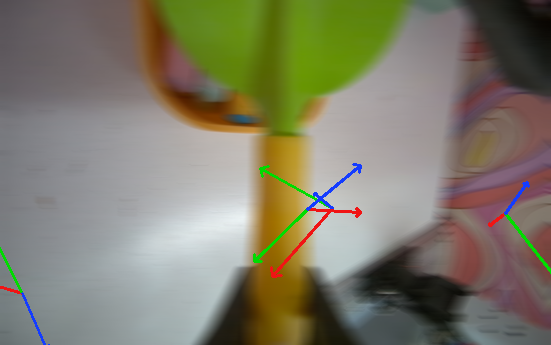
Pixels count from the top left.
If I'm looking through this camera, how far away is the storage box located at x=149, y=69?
13.3 centimetres.

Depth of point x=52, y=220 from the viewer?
16.7 centimetres.

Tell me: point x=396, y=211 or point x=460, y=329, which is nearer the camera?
Point x=460, y=329.

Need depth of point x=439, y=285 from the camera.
36.2 centimetres.

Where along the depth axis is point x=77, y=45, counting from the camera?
15.6 centimetres.

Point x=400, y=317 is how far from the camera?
54.6 centimetres.

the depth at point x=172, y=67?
14.0 centimetres.

